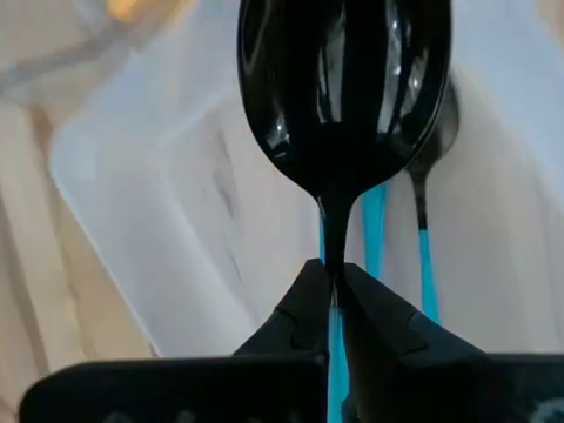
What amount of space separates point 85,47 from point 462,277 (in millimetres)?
262

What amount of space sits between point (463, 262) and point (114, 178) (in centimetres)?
21.3

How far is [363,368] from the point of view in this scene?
0.076m

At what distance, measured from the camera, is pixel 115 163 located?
24.7 centimetres

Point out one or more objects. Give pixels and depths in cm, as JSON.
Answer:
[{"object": "slim teal handle", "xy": [374, 230], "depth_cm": 19.8}]

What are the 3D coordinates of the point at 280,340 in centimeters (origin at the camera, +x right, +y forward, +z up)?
(0.0, 6.2, -2.1)

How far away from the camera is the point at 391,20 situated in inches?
3.33

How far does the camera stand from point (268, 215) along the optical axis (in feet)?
0.711

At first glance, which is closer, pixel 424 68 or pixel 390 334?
pixel 390 334

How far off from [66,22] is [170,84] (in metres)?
0.087

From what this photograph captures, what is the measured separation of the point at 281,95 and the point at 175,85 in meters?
0.156

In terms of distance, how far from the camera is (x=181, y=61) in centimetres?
22.6

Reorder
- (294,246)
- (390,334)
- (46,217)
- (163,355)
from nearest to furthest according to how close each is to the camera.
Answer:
(390,334) < (294,246) < (163,355) < (46,217)

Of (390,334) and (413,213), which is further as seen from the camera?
(413,213)

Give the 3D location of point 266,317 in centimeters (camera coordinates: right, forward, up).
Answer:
(-0.9, 22.3, -6.2)

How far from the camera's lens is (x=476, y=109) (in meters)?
0.178

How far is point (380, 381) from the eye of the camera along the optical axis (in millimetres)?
66

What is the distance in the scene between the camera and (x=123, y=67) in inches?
9.40
